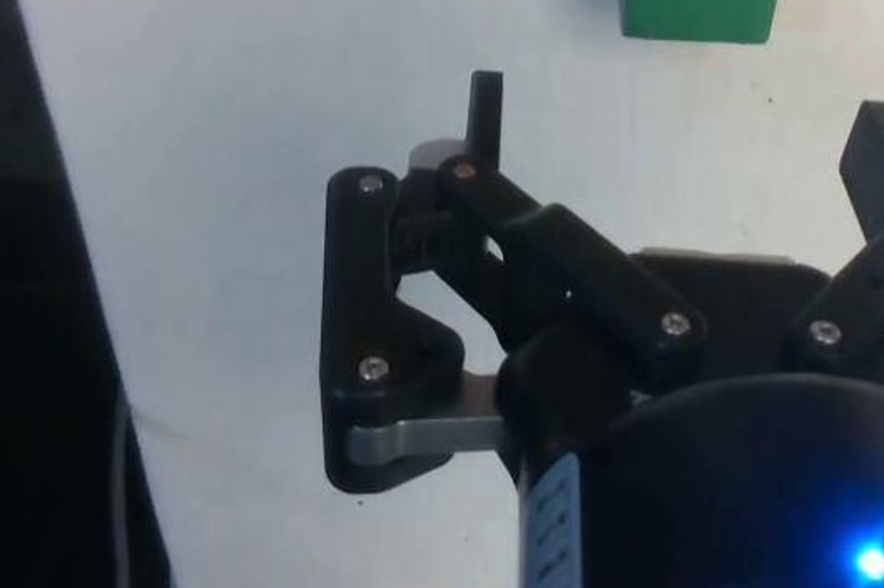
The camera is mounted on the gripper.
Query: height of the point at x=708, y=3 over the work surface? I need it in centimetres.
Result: 4.9
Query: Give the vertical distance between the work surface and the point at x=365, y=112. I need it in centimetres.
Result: 0.0
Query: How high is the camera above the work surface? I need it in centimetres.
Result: 36.0
